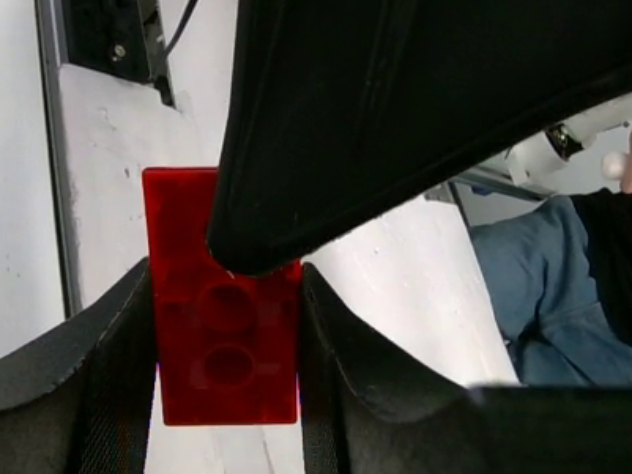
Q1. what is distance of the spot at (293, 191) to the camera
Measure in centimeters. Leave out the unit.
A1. 10.7

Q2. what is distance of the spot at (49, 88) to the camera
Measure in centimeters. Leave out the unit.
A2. 42.7

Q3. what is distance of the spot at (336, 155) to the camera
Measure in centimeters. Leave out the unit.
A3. 10.3

